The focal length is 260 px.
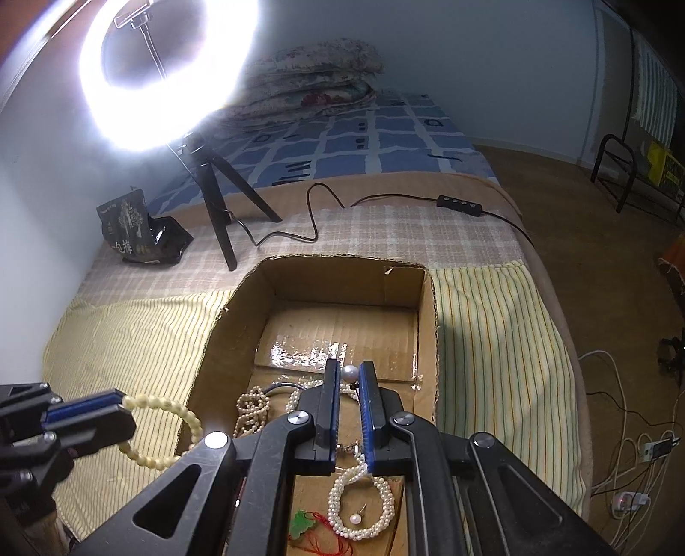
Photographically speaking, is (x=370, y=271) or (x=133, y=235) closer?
(x=370, y=271)

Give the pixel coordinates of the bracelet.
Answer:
(167, 428)

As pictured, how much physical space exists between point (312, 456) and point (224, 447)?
0.026 meters

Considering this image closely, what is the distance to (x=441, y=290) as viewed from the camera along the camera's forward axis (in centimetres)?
26.6

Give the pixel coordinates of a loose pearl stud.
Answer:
(356, 519)

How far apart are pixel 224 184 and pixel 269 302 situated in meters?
0.456

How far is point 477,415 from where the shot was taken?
186 millimetres

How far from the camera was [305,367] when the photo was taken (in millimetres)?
234

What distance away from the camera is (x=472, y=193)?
1.240ft

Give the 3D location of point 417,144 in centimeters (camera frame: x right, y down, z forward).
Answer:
(18.3, -38.6, 56.5)

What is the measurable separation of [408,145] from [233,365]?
61.4 centimetres

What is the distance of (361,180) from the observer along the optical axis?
43.7cm

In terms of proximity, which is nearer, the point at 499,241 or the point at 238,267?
the point at 499,241

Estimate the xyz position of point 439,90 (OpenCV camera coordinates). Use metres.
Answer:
(0.517, -1.127, 1.034)

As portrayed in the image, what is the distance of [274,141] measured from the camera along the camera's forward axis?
0.724 metres

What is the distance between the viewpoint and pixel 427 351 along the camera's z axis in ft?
0.623

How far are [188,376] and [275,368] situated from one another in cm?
11.5

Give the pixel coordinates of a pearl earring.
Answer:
(350,373)

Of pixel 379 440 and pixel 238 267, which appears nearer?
pixel 379 440

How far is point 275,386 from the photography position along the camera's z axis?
223 millimetres

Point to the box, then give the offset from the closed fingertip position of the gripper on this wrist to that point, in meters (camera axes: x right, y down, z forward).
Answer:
(428, 308), offset (0.065, -0.028, 0.072)
